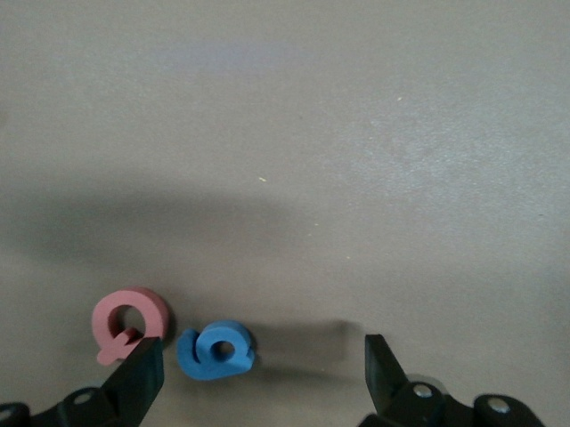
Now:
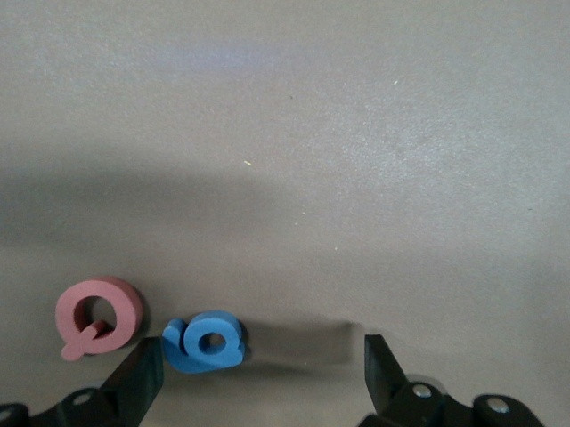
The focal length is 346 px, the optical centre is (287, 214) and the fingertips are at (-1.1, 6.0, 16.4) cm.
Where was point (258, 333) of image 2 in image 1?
[268, 341]
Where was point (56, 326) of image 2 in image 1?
[92, 333]
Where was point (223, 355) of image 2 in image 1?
[232, 362]
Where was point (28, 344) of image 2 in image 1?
[69, 350]
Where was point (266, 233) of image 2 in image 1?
[281, 244]
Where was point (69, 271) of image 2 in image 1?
[104, 282]
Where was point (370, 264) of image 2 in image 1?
[382, 272]
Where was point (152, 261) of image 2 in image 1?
[177, 273]
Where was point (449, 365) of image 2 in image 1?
[466, 371]
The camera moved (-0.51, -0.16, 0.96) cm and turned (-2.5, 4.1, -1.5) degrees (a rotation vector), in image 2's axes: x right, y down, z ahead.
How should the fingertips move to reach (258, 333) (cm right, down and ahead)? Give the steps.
Same point in image 1: (268, 341)
Lens distortion: small, but the parallax is too slight for a reliable depth
Depth by eye ≈ 15.4 cm
Right of the camera = (x − centre x) × depth ÷ focal length = (258 − 287) × 15.4 ÷ 346 = -1.3 cm
Down from the camera = (y − centre y) × depth ÷ focal length = (333 − 214) × 15.4 ÷ 346 = 5.3 cm
Offset = (right, down, depth) − fingertips = (-1.3, 5.3, 15.4) − (-1.1, 6.0, 16.4) = (-0.2, -0.7, -1.0) cm
Between the fingers? yes
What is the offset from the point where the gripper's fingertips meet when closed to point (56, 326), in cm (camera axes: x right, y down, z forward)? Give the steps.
Same point in image 1: (92, 333)
Lens distortion: small
With the camera's turn undone = (92, 333) rotated by (2.5, -4.1, 1.5) degrees = (58, 316)
Parallax in y = 316 − 326 = -10 px
Pixels from centre = 316 − 214 = 102 px
Depth = (focal length × move down − pixels from centre × move ahead) ÷ parallax = (346 × (-0.16) − 102 × 0.96) ÷ (-10) = (-55.36 − 97.92) ÷ (-10) = -153.28 ÷ (-10) = 15.3 cm
Right of the camera = (x − centre x) × depth ÷ focal length = (56 − 287) × 15.3 ÷ 346 = -10.2 cm
Down from the camera = (y − centre y) × depth ÷ focal length = (326 − 214) × 15.3 ÷ 346 = 5.0 cm
Offset = (right, down, depth) − fingertips = (-10.2, 5.0, 15.3) − (-1.1, 6.0, 16.4) = (-9.1, -1.0, -1.1) cm
Between the fingers? no
